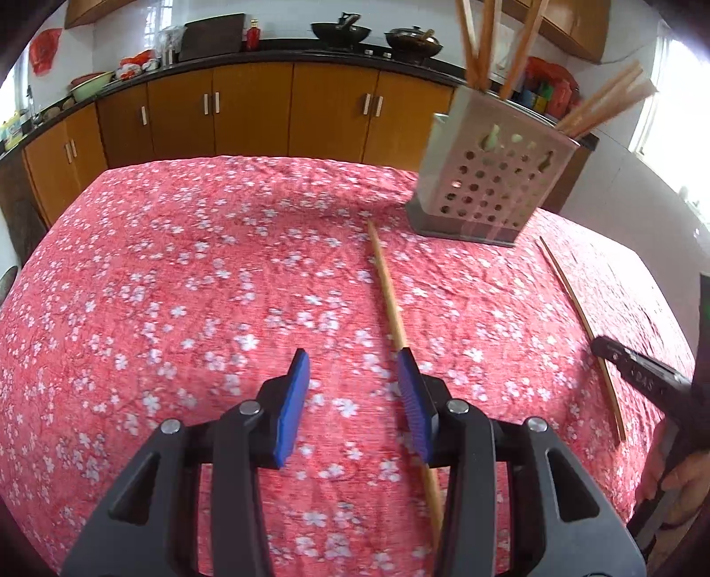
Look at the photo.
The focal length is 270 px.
Operator: Quick one: depth of the surface at column 350, row 452?
Robot: It's about 12.0 centimeters away.
Operator: Depth of the surface at column 295, row 79 from the viewer?
Robot: It's roughly 91.2 centimeters from the lens.
Operator: I need the actual distance from the surface at column 350, row 452 to the surface at column 221, row 196, not the on-screen one.
Robot: 25.2 centimeters
Operator: Please tell me the depth of the surface at column 313, row 344 as seen from the camera.
Robot: I'd say 15.7 centimeters.
Operator: Would you say the surface at column 199, row 288 lies more than 33 centimeters from where the camera is?
Robot: No
Operator: please estimate depth for the surface at column 410, row 513
Robot: Depth: 10.0 centimeters.
Operator: Which object has the greater depth, the surface at column 221, row 196 or the surface at column 175, row 246?
Robot: I'd go with the surface at column 221, row 196.
